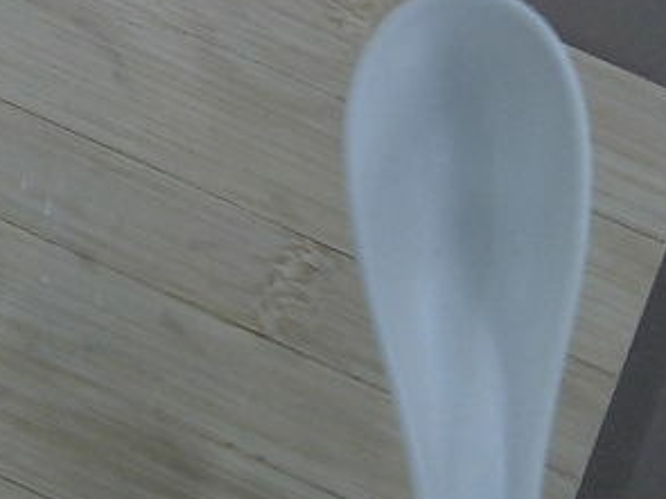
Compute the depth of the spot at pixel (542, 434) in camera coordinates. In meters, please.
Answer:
The depth is 0.162 meters.
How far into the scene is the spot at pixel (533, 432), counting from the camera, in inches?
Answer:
The spot at pixel (533, 432) sits about 6.4 inches away.
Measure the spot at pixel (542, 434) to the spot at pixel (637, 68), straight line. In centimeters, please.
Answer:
About 11.7 centimeters apart.
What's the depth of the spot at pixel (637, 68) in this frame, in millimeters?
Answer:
I'd say 245 millimeters.
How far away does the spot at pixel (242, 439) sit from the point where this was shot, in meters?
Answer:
Roughly 0.219 meters from the viewpoint.
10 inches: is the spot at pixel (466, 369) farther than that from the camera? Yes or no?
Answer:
no
